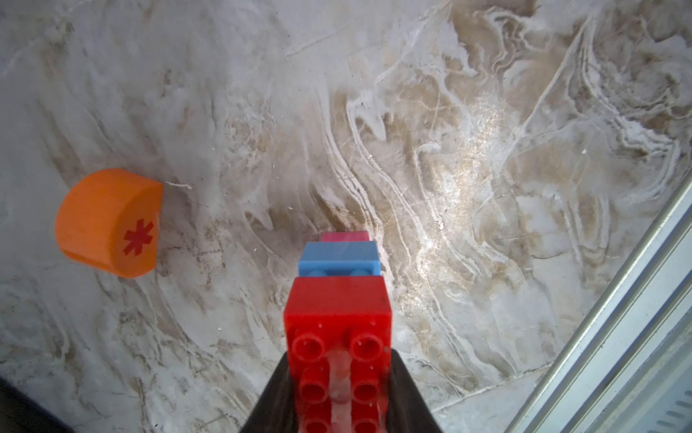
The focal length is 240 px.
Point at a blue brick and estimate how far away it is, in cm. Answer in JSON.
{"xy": [328, 257], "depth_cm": 9.4}
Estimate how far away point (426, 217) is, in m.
0.16
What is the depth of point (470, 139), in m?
0.15
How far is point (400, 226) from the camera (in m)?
0.17
